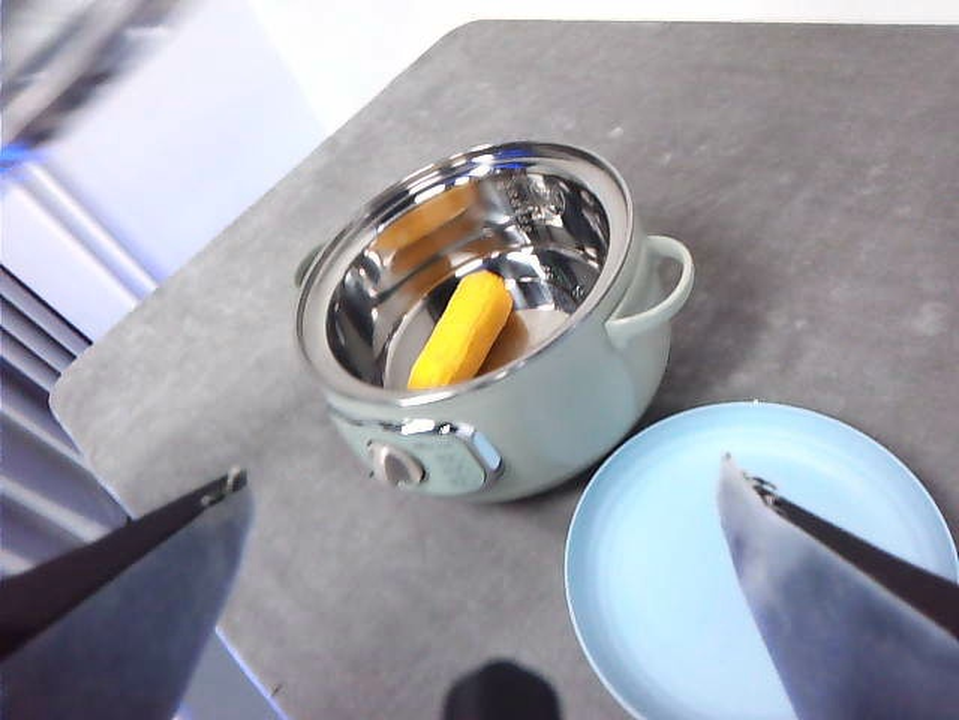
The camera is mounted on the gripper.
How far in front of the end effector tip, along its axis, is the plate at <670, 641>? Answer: Close to 175 mm.
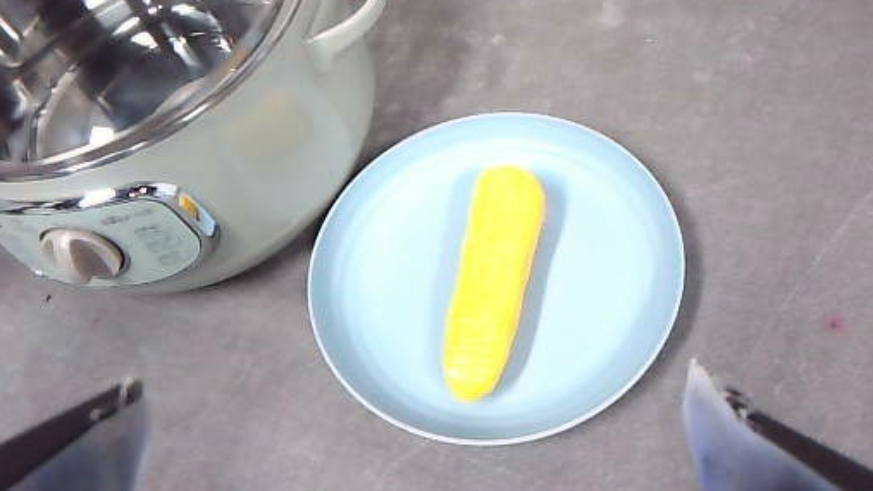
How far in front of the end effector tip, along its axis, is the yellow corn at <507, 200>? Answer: Close to 275 mm.
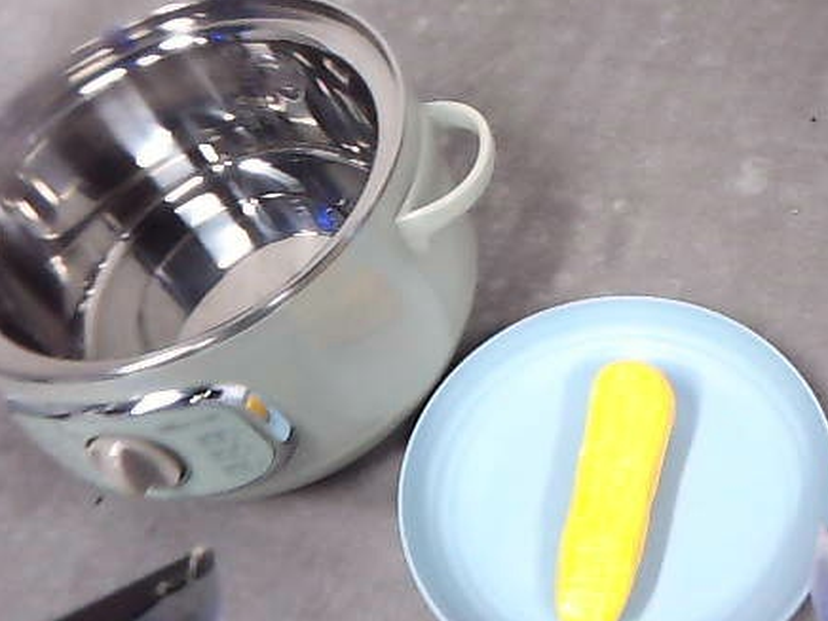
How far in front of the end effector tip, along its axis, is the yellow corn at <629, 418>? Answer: Close to 239 mm.
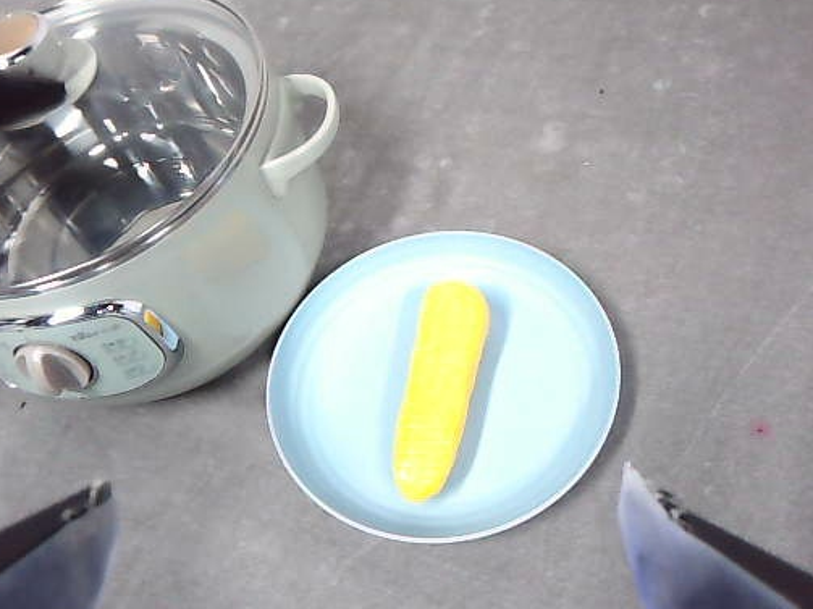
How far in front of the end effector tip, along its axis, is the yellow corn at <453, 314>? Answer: Close to 275 mm.
